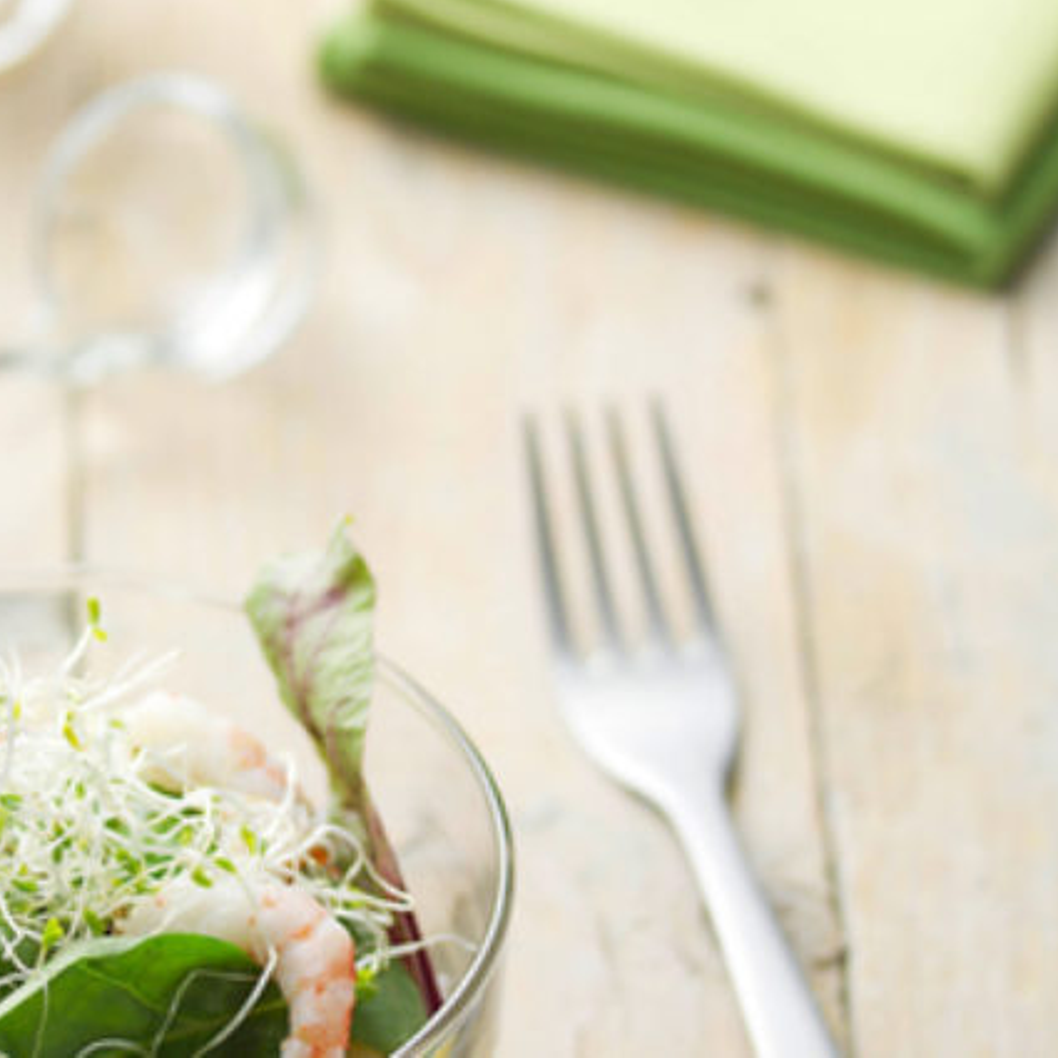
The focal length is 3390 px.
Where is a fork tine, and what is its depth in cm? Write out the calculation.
Location: (546, 546)
Endpoints: (526, 416), (563, 653)
Size in the image = sqrt((563 - 526)**2 + (653 - 416)**2) = 240 px
Physical size ~ 3.4 cm
Distance = focal length * physical size / size in the image = 3390 * 3.4 / 240 = 48.0 cm
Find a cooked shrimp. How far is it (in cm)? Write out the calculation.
Location: (200, 748)
Endpoints: (123, 715), (287, 785)
Size in the image = sqrt((287 - 123)**2 + (785 - 715)**2) = 178 px
Physical size ~ 2.0 cm
Distance = focal length * physical size / size in the image = 3390 * 2.0 / 178 = 38.1 cm
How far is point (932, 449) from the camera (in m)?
0.541
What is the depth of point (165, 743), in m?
0.376
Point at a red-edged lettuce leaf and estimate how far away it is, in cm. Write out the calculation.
Location: (337, 693)
Endpoints: (302, 553), (431, 1011)
Size in the image = sqrt((431 - 302)**2 + (1011 - 553)**2) = 476 px
Physical size ~ 5.3 cm
Distance = focal length * physical size / size in the image = 3390 * 5.3 / 476 = 37.7 cm
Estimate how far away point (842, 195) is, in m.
0.586
